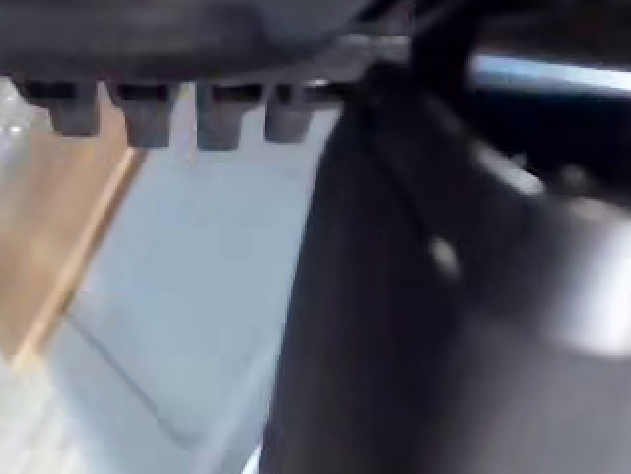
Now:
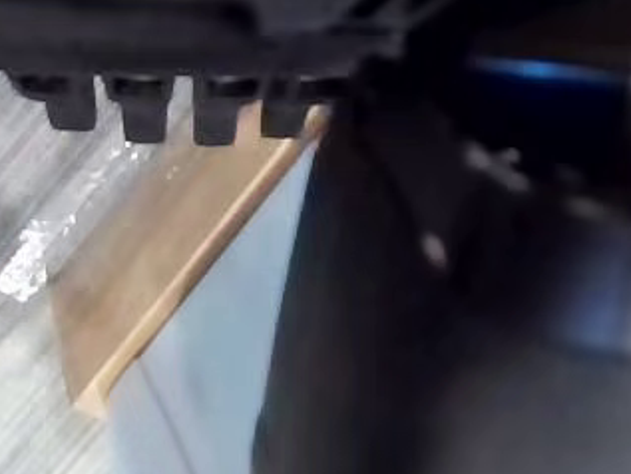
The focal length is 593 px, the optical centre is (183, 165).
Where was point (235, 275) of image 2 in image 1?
[136, 223]
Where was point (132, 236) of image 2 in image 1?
[30, 206]
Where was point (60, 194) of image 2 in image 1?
out of view
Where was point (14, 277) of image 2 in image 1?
out of view
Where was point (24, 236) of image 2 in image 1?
out of view
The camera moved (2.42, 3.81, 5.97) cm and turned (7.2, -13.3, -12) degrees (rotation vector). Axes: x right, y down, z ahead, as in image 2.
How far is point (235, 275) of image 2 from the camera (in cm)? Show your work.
Match in image 1: (136, 223)
Lens distortion: small
With the camera's turn undone = (136, 223) rotated by (-7.2, 13.3, 12) degrees = (255, 303)
Parallax in y = 303 − 275 = 28 px
Pixels from centre = 303 − 165 = 138 px
Depth = (focal length × move down − pixels from centre × move ahead) ÷ parallax = (593 × 3.81 − 138 × 5.97) ÷ 28 = (2259.33 − 823.86) ÷ 28 = 1435.47 ÷ 28 = 51.3 cm
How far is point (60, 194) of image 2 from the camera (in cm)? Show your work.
Match in image 1: out of view, so can't triangulate
Depth by eye ≈ 77.8 cm
